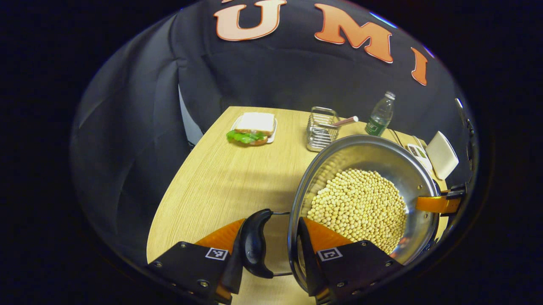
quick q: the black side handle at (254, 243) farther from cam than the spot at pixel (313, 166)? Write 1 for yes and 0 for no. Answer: 0
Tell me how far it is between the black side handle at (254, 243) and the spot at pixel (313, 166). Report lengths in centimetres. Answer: 9.9 centimetres
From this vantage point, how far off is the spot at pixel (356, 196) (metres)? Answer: 0.157 metres
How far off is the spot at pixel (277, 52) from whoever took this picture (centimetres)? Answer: 36.2 centimetres
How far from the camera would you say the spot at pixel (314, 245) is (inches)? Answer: 2.8 inches
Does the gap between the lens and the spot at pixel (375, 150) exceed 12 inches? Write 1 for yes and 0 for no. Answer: 0
